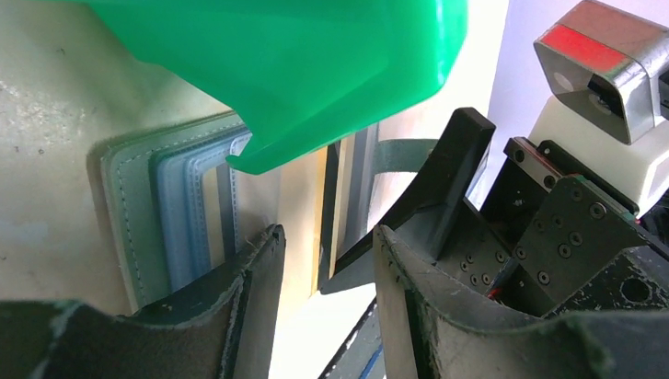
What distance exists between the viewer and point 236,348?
75 mm

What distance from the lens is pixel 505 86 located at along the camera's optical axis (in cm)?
66.9

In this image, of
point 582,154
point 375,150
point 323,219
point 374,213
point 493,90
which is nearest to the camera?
point 582,154

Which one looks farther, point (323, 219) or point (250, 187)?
point (323, 219)

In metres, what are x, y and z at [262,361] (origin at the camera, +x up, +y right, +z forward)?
(-0.047, -0.020, 0.108)

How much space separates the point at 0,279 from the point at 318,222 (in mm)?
134

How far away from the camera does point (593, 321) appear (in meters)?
0.033

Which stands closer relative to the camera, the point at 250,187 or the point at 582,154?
the point at 250,187

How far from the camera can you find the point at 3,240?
80 millimetres

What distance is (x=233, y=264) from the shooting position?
10.2cm

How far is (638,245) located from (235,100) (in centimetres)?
14.5

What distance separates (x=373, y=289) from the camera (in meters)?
0.315

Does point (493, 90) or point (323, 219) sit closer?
point (323, 219)

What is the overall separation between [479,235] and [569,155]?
58mm

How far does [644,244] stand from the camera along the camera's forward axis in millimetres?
139

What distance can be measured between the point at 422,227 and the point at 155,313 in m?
0.164

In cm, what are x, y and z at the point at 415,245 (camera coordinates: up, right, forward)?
(-3.1, 4.5, 22.3)

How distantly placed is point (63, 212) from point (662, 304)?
0.554 feet

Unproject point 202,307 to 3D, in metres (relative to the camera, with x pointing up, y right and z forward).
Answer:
(-0.022, -0.025, 0.074)

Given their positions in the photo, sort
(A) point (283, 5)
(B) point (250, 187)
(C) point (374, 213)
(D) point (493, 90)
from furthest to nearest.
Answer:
(D) point (493, 90)
(C) point (374, 213)
(B) point (250, 187)
(A) point (283, 5)

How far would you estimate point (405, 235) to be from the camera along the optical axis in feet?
0.700

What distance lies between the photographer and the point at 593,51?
135mm

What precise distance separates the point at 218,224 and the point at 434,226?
12.6cm
